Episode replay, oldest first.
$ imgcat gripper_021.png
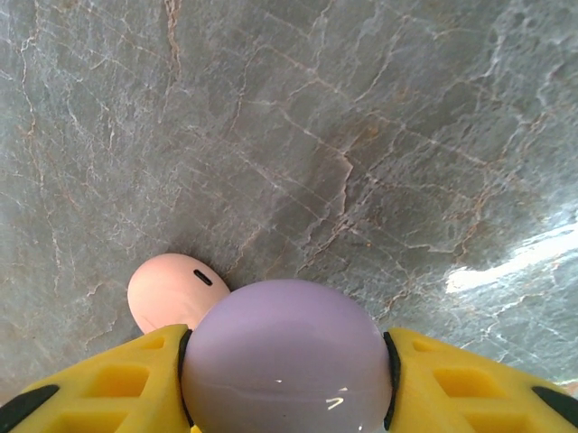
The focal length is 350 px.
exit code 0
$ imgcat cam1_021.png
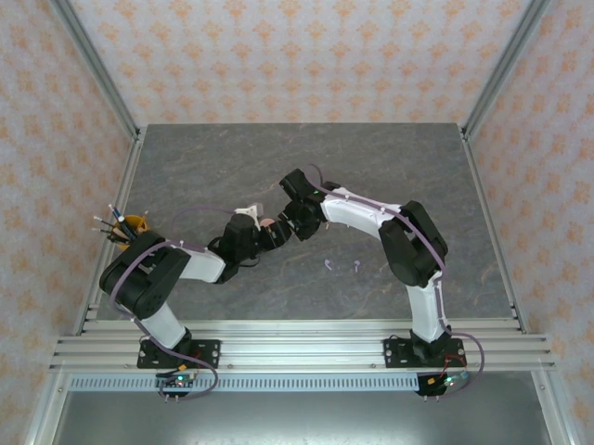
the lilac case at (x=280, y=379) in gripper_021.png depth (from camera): 7 centimeters
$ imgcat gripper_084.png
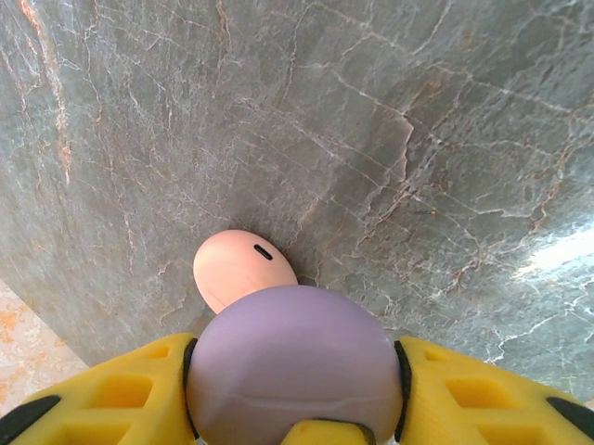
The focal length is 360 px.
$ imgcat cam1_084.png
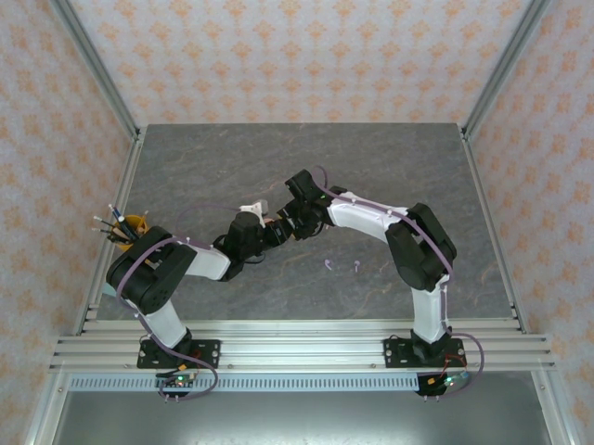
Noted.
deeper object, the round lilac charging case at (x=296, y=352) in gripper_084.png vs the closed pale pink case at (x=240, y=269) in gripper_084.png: The closed pale pink case
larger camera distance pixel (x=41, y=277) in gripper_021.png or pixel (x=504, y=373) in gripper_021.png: Pixel (x=41, y=277) in gripper_021.png
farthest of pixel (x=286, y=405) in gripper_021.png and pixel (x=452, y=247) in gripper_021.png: Pixel (x=452, y=247) in gripper_021.png
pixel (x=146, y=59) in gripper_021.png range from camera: 11 centimeters
